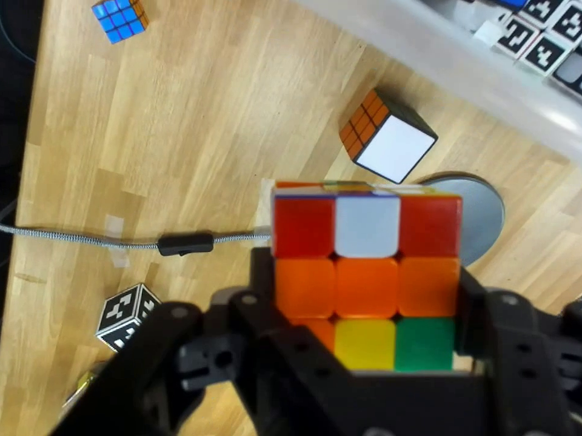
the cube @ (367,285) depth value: 14.3 cm
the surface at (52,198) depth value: 43.8 cm
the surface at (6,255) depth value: 130.6 cm
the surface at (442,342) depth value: 14.5 cm
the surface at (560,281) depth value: 61.1 cm
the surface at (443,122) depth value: 45.1 cm
